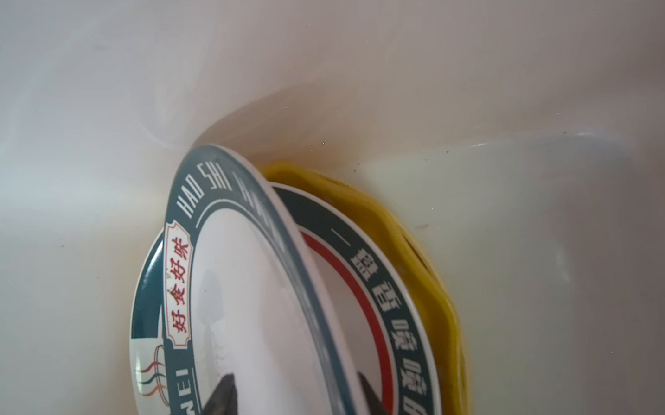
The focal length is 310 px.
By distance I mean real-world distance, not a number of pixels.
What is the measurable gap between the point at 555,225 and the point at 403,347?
0.297 feet

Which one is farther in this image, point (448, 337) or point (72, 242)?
point (72, 242)

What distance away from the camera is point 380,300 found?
0.438 ft

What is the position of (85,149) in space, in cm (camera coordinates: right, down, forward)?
(-10.4, -2.3, 11.8)

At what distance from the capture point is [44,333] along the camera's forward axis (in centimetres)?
15.4

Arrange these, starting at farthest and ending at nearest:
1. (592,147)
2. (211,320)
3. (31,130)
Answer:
(592,147) > (211,320) > (31,130)

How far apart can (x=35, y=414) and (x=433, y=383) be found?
20.5 centimetres

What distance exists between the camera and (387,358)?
13.3 cm

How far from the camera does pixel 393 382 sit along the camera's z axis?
0.13m

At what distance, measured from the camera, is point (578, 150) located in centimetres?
15.6

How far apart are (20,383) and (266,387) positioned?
14.8cm

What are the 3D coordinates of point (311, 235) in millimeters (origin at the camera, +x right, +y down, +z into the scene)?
(-11, 12, 145)

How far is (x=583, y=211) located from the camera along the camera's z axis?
0.514ft

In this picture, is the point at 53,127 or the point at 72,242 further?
the point at 72,242

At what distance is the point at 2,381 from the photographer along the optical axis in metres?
0.14

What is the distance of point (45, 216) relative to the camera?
14.9 centimetres

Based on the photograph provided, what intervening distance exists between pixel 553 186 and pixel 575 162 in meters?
0.01
